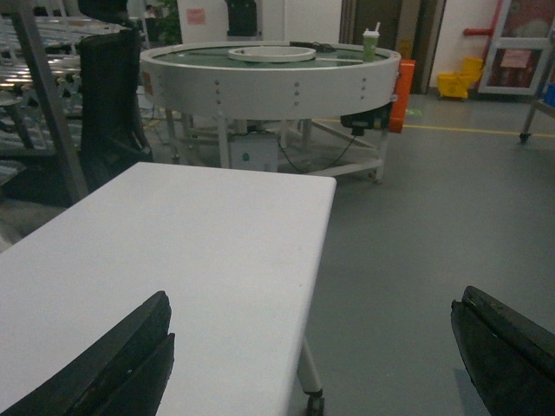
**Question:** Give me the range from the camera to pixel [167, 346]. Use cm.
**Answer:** 9.7 centimetres.

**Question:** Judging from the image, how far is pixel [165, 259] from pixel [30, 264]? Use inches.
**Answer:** 7.8 inches.

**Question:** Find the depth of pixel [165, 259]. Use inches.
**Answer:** 21.2 inches.

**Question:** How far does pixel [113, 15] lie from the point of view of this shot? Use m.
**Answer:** 1.218 metres.

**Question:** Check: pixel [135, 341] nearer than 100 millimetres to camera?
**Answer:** Yes.

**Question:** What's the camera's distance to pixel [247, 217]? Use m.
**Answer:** 0.646 metres.

